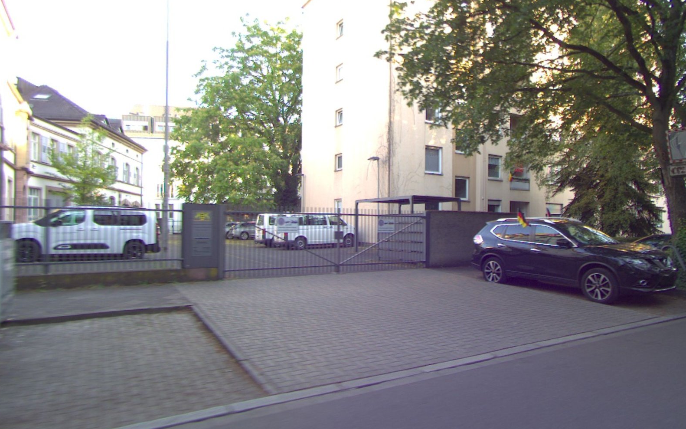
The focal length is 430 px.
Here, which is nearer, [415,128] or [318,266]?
[318,266]

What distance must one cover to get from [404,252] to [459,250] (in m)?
1.87

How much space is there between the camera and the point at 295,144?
37705 mm

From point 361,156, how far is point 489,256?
1488 centimetres

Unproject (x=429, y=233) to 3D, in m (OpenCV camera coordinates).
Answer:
(2.79, 0.58, 13.60)

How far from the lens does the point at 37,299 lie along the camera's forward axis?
736 centimetres

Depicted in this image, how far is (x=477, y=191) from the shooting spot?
87.1ft

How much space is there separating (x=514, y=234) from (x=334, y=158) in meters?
18.2

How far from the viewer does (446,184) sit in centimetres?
2518

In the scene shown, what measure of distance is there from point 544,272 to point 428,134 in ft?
52.0

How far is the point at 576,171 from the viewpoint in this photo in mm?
23023

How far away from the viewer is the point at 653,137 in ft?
33.2

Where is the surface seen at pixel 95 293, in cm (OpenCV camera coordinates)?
(-467, 143, 816)

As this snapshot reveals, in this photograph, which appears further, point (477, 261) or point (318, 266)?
point (318, 266)

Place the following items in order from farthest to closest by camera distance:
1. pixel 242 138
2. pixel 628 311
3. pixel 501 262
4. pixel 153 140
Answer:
pixel 153 140
pixel 242 138
pixel 501 262
pixel 628 311

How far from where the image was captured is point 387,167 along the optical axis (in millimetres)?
22979

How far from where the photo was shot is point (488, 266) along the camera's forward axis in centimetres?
1115

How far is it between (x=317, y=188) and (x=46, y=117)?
23.8 metres

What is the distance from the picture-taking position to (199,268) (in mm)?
9984

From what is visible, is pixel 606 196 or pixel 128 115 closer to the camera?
pixel 606 196

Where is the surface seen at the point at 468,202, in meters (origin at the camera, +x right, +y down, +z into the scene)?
(7.84, -0.74, 26.49)

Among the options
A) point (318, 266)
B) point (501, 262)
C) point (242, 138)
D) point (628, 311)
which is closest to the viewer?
point (628, 311)

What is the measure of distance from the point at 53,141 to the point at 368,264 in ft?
101
